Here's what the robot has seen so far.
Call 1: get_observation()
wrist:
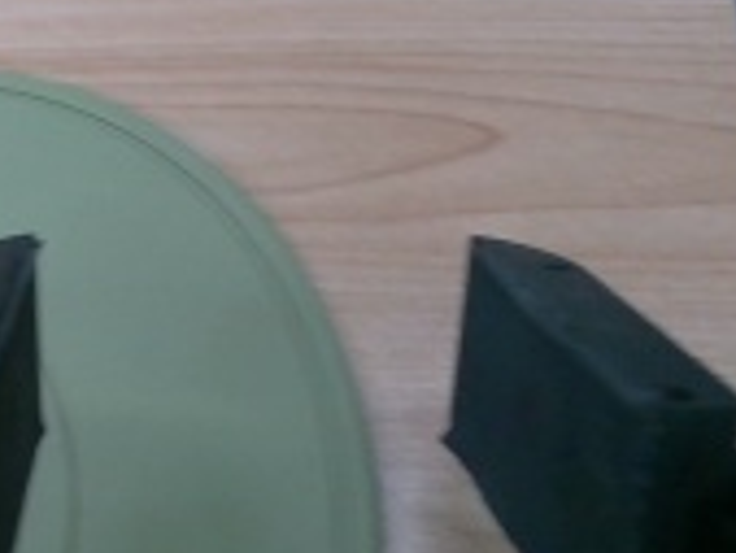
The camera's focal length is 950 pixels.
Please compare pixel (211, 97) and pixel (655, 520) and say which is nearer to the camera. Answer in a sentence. That would be pixel (655, 520).
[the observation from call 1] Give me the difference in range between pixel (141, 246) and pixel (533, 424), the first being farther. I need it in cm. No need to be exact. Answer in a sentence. Depth difference is 6 cm.
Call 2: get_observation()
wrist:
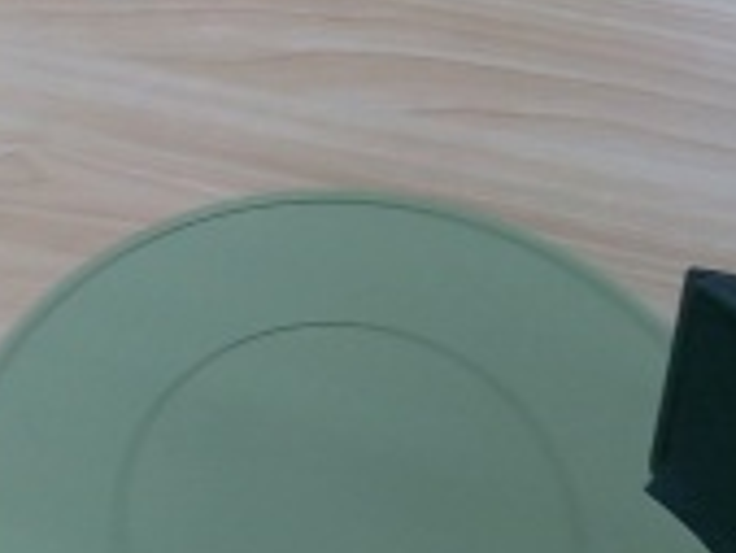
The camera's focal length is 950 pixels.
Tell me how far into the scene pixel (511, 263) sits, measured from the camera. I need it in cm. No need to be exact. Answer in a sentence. It's about 22 cm away.
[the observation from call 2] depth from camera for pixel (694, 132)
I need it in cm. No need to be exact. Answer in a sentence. Its depth is about 25 cm.
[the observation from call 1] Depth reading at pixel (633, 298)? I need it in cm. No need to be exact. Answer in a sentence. It's 14 cm away.
